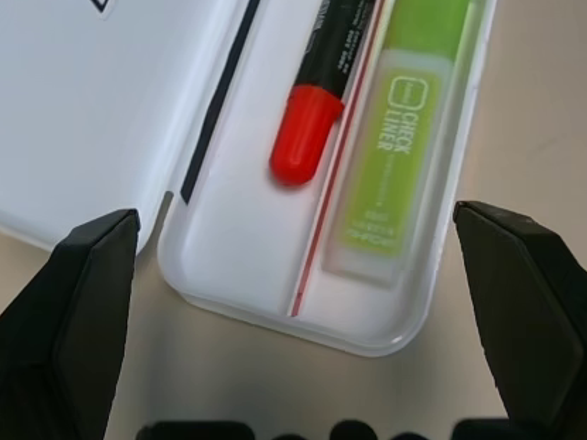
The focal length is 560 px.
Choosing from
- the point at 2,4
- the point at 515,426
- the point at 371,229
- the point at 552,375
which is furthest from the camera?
the point at 371,229

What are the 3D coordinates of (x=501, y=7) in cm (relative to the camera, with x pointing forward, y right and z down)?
(20.8, 7.6, -7.8)

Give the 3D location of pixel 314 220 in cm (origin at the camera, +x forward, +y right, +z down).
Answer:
(18.3, 0.7, 0.0)

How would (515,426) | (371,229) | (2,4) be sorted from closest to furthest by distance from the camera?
1. (515,426)
2. (2,4)
3. (371,229)

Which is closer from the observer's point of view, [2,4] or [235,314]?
[2,4]

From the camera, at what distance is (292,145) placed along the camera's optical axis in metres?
0.18

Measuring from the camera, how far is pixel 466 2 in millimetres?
197

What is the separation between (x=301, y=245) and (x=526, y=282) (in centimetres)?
9.4

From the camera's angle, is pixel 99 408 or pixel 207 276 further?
pixel 207 276

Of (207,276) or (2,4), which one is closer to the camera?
(2,4)

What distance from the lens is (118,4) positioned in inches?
6.58

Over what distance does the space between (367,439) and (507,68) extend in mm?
170

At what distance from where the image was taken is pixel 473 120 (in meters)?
0.19

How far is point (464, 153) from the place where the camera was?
0.19m

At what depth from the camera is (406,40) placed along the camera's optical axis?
191 mm

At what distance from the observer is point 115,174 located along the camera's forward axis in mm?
169

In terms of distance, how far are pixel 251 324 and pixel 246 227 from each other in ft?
0.10

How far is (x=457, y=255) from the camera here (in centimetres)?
17.9

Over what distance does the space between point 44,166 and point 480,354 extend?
13.6 centimetres

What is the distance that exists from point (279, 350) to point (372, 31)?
0.373 ft

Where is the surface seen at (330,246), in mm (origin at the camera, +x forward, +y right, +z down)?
(179, 11, 8)

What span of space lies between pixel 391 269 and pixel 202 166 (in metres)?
0.07

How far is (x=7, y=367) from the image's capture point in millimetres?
75
